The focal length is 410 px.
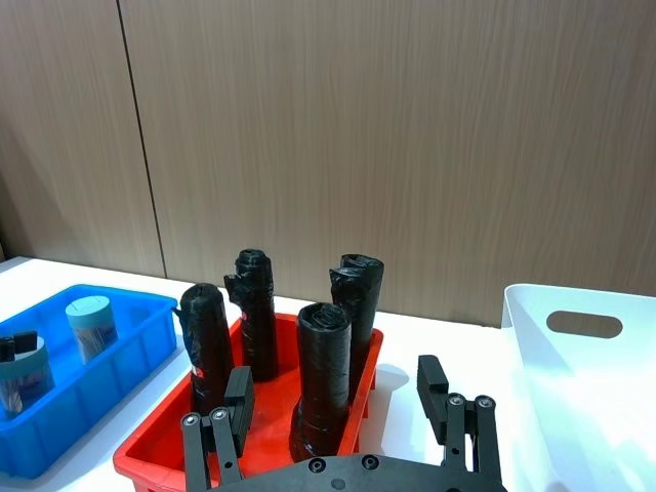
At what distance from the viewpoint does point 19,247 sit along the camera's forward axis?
857 mm

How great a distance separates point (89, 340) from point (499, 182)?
21.82 inches

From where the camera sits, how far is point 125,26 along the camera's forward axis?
0.608m

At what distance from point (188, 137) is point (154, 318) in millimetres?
301

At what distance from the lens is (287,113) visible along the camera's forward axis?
0.580 meters

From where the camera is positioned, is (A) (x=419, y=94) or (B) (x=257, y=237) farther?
(B) (x=257, y=237)

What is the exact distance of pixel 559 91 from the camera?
46.4 cm

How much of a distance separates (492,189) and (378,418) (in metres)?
0.320

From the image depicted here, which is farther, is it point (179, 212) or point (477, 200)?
point (179, 212)

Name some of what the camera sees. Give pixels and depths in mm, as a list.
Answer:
- white box (589, 380): 476 mm

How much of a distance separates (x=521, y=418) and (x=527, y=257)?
0.893ft

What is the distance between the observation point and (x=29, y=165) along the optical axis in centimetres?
76.7

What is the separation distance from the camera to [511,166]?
20.04 inches

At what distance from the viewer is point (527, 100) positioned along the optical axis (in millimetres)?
478

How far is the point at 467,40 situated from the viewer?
47.6 cm

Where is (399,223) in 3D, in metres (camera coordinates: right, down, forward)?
(0.106, -0.032, 0.585)

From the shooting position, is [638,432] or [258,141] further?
[258,141]

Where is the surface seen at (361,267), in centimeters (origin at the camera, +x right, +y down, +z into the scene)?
(3.6, 2.1, 41.1)
